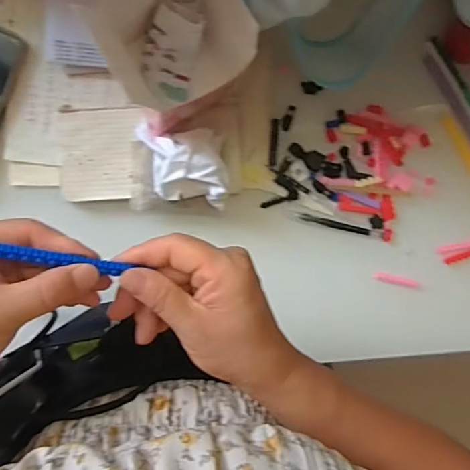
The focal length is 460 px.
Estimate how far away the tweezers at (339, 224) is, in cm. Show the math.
Opposite edges: (298, 215), (371, 234)
Physical size across the view ≈ 8.1 cm
Size in pixels = √((371 − 298)² + (234 − 215)²) = 75 px
Distance = focal length × physical size ÷ size in pixels = 460 × 8.1 ÷ 75 = 49.7 cm
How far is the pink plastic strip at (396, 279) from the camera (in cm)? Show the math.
Opposite edges: (374, 275), (419, 285)
Physical size across the view ≈ 5.1 cm
Size in pixels = √((419 − 374)² + (285 − 275)²) = 46 px
Distance = focal length × physical size ÷ size in pixels = 460 × 5.1 ÷ 46 = 51.0 cm
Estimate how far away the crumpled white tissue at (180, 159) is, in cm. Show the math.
Opposite edges: (133, 169), (227, 169)
Physical size across the view ≈ 9.1 cm
Size in pixels = 227 − 133 = 94 px
Distance = focal length × physical size ÷ size in pixels = 460 × 9.1 ÷ 94 = 44.5 cm
